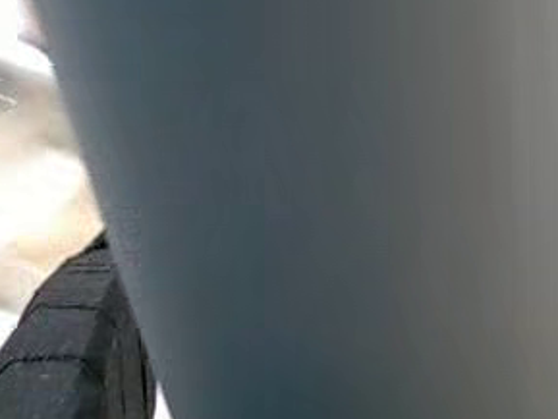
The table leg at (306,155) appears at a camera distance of 0.049 metres.
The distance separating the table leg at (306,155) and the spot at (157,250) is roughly 0.015 metres.
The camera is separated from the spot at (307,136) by 0.049 metres.
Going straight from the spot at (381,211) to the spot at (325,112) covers 0.008 metres.
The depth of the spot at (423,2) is 0.045 metres.
